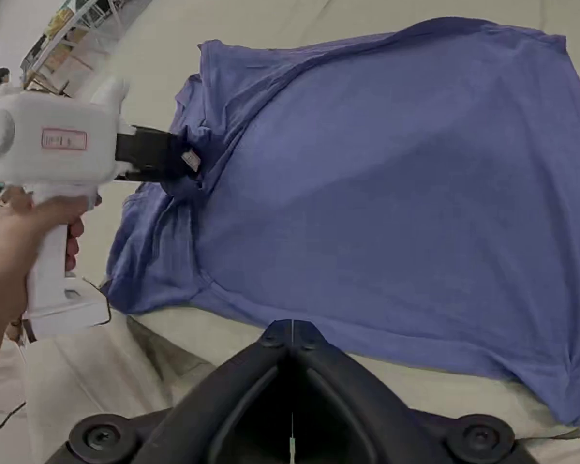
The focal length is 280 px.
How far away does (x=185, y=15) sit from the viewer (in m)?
0.60

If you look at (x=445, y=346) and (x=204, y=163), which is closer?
(x=445, y=346)

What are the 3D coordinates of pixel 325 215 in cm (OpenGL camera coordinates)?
(3.4, 1.6, -25.7)

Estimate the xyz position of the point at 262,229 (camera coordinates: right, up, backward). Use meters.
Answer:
(-0.028, 0.003, -0.277)

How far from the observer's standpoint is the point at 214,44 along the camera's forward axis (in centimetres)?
34.9

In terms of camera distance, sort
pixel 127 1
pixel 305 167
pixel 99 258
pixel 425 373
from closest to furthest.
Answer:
pixel 425 373 < pixel 305 167 < pixel 99 258 < pixel 127 1

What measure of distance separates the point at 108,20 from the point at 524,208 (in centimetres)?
843.5

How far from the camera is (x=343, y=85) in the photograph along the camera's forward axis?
29.1 cm

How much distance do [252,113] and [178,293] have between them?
23.4 centimetres

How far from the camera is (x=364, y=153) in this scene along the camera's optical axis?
0.26m

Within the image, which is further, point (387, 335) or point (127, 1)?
point (127, 1)

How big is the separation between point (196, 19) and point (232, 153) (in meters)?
0.54

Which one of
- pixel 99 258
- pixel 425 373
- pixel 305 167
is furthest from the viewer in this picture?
pixel 99 258

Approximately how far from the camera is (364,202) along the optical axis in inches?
9.69

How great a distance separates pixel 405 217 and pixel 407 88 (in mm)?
150

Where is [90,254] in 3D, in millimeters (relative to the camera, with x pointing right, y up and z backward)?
(-350, -45, -402)

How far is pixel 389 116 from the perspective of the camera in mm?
257

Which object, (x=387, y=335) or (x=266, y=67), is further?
(x=266, y=67)

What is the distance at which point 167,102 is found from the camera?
44.1 centimetres

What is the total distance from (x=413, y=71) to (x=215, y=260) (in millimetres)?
311

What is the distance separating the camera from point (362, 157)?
0.844ft

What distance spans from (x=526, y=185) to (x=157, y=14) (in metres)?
1.23

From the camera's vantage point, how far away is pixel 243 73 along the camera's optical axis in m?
0.34
